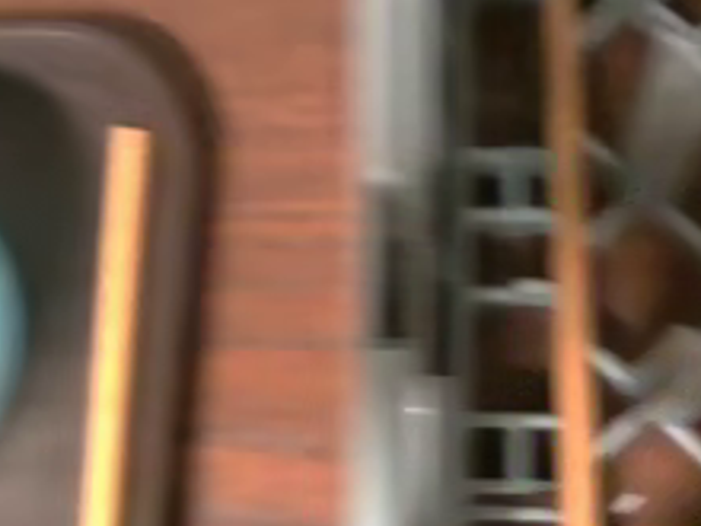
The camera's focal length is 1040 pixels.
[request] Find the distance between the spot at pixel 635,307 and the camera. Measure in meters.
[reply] 0.264 m
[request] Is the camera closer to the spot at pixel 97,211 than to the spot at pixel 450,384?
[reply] no
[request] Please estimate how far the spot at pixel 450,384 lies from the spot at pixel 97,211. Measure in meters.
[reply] 0.118 m
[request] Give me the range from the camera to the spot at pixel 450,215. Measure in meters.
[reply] 0.257 m
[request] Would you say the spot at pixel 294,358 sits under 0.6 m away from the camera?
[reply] yes
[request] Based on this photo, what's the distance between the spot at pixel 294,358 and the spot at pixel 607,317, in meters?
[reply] 0.082 m
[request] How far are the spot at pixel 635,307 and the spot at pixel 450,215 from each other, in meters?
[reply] 0.053 m
